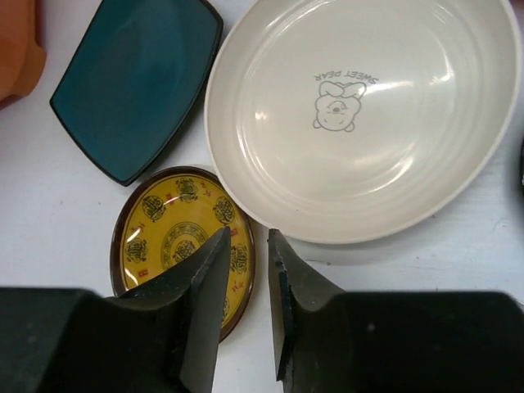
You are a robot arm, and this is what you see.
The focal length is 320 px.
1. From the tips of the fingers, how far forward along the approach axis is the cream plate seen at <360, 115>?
10.3 cm
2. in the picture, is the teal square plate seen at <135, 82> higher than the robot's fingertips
yes
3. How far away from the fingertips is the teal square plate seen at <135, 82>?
23.6 cm
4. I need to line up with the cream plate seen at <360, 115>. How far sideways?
right by 7.3 cm
